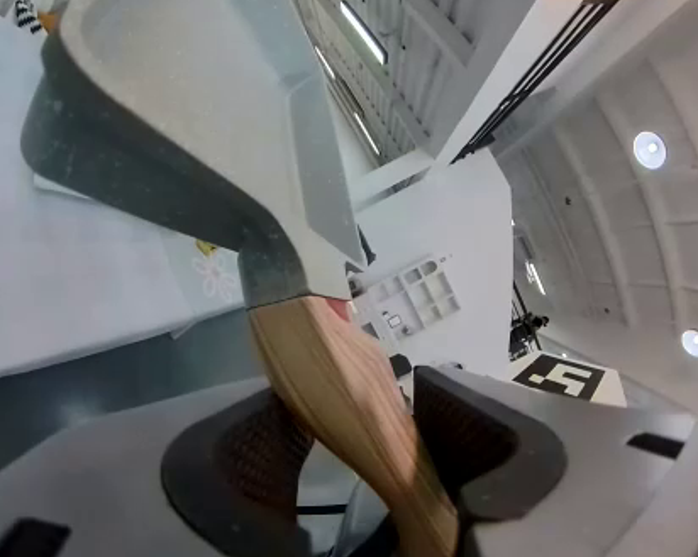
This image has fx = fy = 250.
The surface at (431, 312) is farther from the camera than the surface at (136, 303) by 11.5 feet.
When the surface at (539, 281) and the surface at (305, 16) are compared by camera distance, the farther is the surface at (539, 281).
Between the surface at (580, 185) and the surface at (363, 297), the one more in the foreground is the surface at (363, 297).
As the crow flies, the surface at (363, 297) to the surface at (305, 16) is 20.2 feet.
